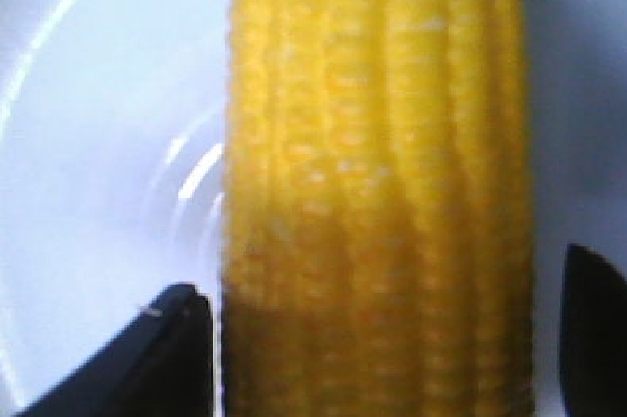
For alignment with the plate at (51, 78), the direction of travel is left.
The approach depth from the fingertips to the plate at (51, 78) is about 5.0 cm.
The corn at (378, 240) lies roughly 2.5 cm from the fingertips.
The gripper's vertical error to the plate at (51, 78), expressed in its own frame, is 2.4 cm up.
